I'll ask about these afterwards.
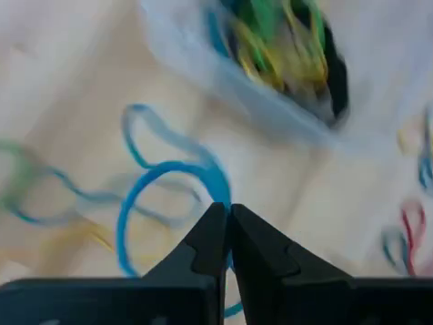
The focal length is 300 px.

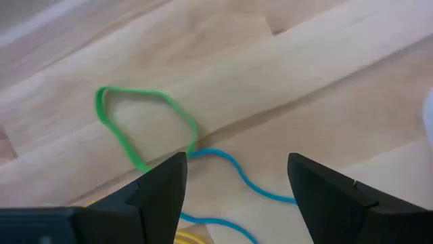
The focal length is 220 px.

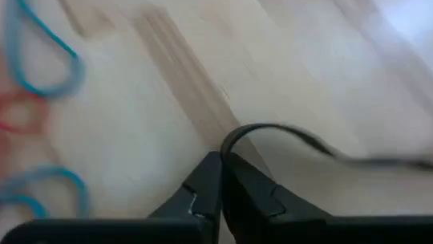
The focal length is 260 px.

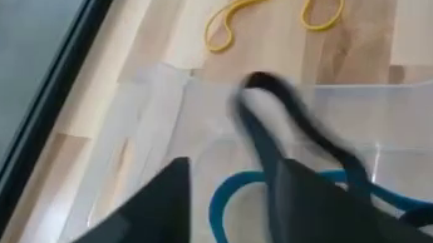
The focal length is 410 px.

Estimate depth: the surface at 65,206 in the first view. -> 22.2 centimetres or so.
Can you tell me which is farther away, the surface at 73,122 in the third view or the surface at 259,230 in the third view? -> The surface at 73,122 in the third view lies farther out.
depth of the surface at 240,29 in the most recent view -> That's 32.4 centimetres.
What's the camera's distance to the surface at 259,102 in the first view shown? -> Roughly 26.6 centimetres.
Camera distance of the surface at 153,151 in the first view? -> That's 24.2 centimetres.
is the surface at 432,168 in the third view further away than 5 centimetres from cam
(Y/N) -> Y
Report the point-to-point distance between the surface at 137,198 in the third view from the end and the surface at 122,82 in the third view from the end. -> approx 9.5 centimetres
